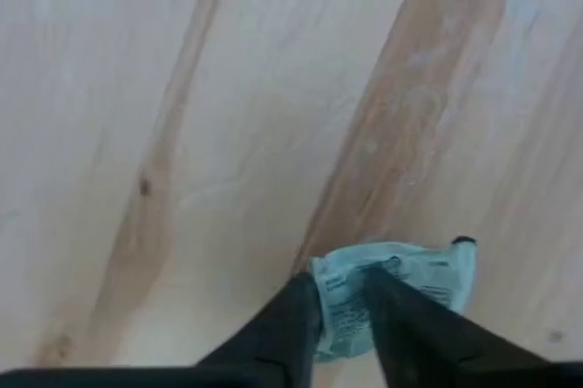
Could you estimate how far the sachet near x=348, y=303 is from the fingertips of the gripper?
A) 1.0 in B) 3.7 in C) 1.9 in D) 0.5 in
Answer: D) 0.5 in
